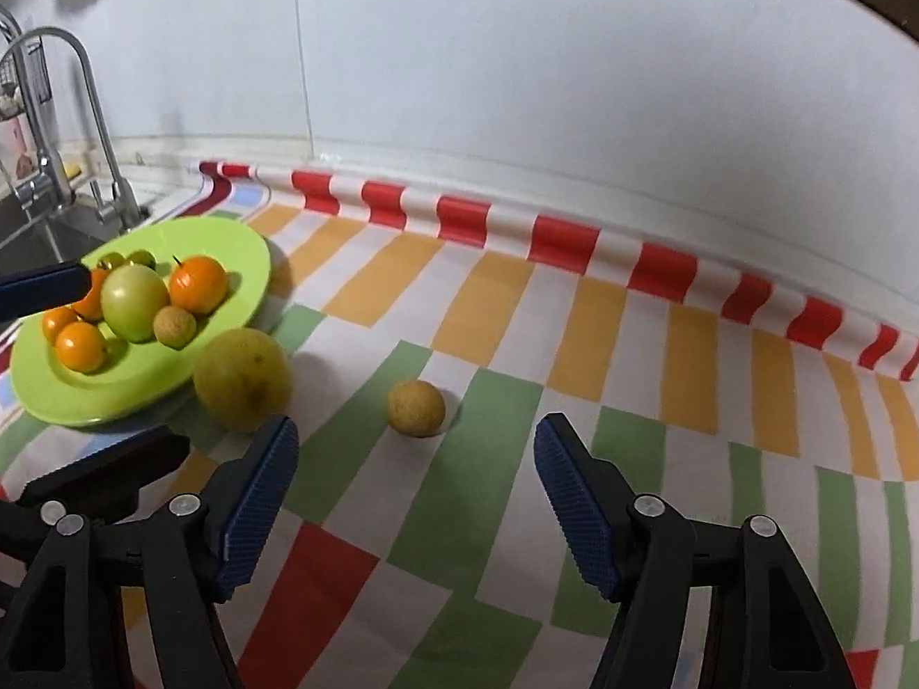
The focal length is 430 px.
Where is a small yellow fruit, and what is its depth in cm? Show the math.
Position in the image: (415, 407)
Endpoints: (386, 408), (446, 408)
Apparent size = 446 - 386 = 60 px
True size ~ 2.8 cm
Distance = focal length * true size / apparent size = 430 * 2.8 / 60 = 20.1 cm
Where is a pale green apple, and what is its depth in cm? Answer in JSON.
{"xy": [134, 301], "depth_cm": 22.5}
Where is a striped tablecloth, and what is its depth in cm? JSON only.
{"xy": [549, 381], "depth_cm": 22.1}
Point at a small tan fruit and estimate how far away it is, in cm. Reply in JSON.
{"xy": [174, 326], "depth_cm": 22.6}
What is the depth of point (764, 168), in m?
0.20
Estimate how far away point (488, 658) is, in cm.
11.6
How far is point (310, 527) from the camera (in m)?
0.16
